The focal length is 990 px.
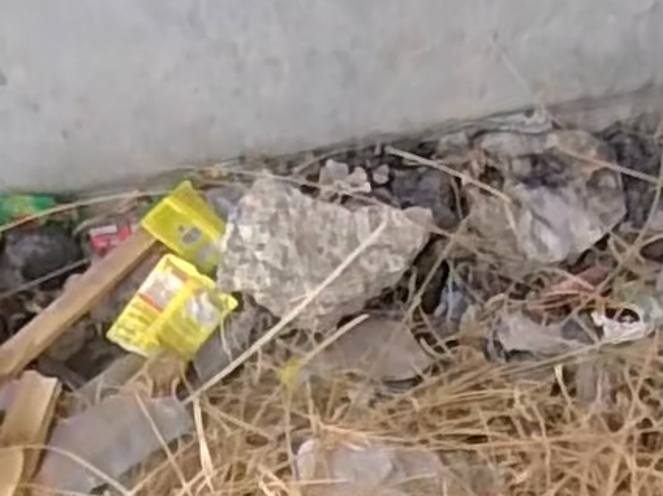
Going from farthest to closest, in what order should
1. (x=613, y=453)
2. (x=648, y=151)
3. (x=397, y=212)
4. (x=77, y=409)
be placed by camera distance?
1. (x=648, y=151)
2. (x=397, y=212)
3. (x=77, y=409)
4. (x=613, y=453)

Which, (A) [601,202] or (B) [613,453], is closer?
(B) [613,453]

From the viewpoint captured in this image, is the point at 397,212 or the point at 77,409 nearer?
the point at 77,409

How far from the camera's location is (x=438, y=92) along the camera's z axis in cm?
127.1

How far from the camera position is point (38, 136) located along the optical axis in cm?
115.2

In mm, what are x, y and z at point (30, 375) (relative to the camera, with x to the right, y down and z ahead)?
(-307, 131, 1024)

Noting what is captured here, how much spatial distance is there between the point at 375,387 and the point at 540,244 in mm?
284

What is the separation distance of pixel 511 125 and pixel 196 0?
0.451m

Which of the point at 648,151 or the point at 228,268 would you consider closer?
the point at 228,268

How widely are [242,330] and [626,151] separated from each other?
61.1 cm

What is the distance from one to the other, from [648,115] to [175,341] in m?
0.731

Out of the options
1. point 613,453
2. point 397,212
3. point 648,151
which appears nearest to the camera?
point 613,453

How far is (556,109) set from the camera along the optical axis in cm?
133.7

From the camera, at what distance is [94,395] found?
40.63 inches

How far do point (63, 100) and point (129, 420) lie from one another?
0.373 meters

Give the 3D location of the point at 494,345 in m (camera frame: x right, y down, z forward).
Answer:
(0.185, 0.112, 1.119)

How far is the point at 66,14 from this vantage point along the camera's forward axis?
106.6cm

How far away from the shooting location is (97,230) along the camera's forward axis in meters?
1.216

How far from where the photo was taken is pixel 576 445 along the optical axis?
2.927ft

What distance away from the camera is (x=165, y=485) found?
37.99 inches

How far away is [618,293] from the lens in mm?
1154

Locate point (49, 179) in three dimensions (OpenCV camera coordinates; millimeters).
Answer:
(-331, -79, 1187)

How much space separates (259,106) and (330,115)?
97 millimetres
